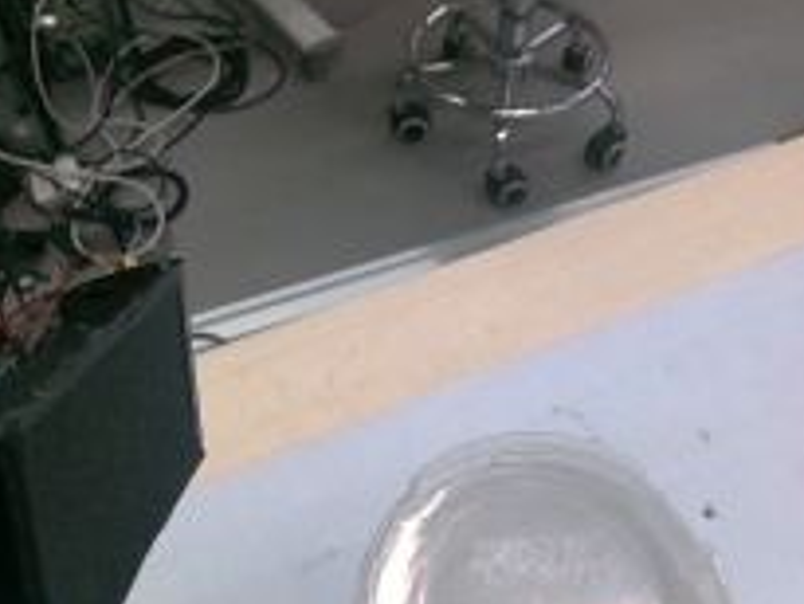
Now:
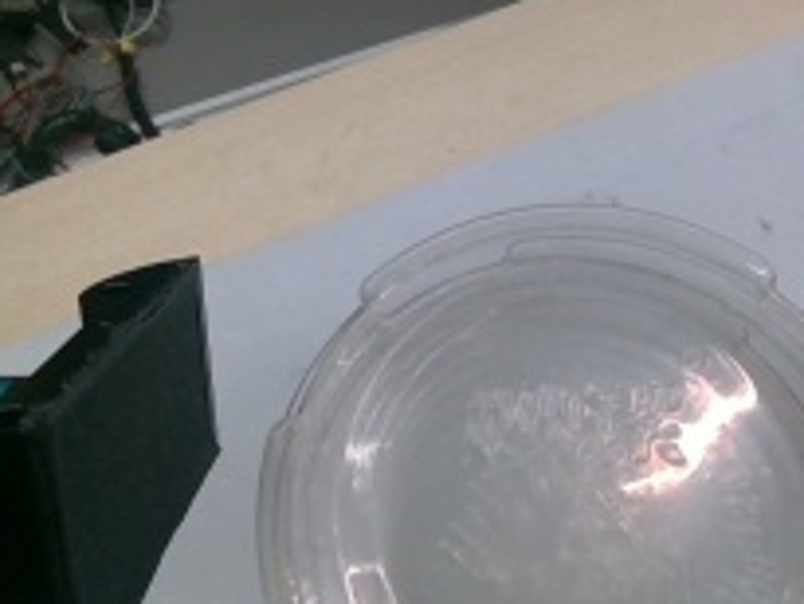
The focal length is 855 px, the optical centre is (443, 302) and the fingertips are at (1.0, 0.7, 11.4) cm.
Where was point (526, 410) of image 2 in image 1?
[506, 553]
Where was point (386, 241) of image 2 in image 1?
[386, 450]
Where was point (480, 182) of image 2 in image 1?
[464, 400]
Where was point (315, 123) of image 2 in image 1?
[323, 348]
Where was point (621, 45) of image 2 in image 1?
[579, 284]
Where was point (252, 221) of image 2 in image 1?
[269, 432]
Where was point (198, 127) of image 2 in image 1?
[221, 351]
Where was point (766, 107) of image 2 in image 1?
[700, 337]
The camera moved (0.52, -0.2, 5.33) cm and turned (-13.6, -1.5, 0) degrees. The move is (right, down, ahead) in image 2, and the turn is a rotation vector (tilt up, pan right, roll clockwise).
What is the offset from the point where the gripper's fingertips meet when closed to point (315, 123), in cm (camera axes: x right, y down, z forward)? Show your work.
Match in image 1: (323, 348)
Lens distortion: small
Corrected for the turn = (323, 348) rotated by (13.6, 1.5, 0) degrees = (344, 143)
Parallax in x = 344 - 315 = 29 px
Pixels from centre = 344 - 443 = -99 px
Depth = (focal length * move right - pixels from centre * move ahead) / parallax = (855 * 0.52 - (-99) * 5.33) / 29 = (444.6 - (-527.67)) / 29 = 972.27 / 29 = 33.5 cm
Right of the camera = (x - centre x) * depth / focal length = (315 - 443) * 33.5 / 855 = -5.0 cm
Down from the camera = (y - centre y) * depth / focal length = (123 - 302) * 33.5 / 855 = -7.0 cm
From the fingertips = (right, down, depth) - fingertips = (-5.0, -7.0, 33.5) - (1.0, 0.7, 11.4) = (-6.0, -7.7, 22.1) cm
Between the fingers? no
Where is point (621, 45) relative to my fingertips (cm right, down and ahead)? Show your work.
Match in image 1: (579, 284)
Lens distortion: small, but the point shifts too little to triangulate reliably
Estimated depth ≈ 34.3 cm
Right of the camera = (x - centre x) * depth / focal length = (621 - 443) * 34.3 / 855 = 7.1 cm
Down from the camera = (y - centre y) * depth / focal length = (45 - 302) * 34.3 / 855 = -10.3 cm
From the fingertips = (right, down, depth) - fingertips = (7.1, -10.3, 34.3) - (1.0, 0.7, 11.4) = (6.1, -11.0, 22.9) cm
Between the fingers? no
